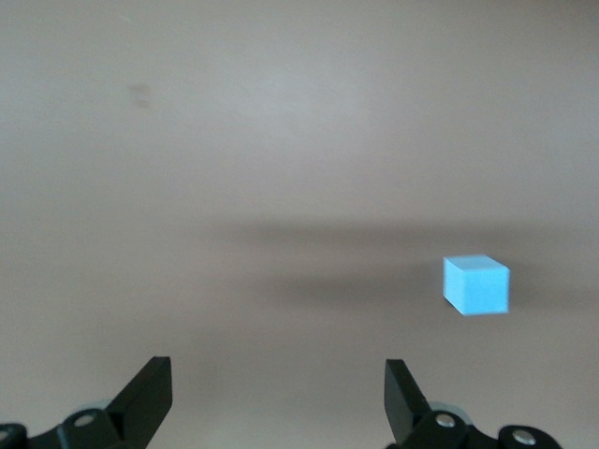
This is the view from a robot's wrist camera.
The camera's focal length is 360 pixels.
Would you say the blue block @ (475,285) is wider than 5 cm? Yes
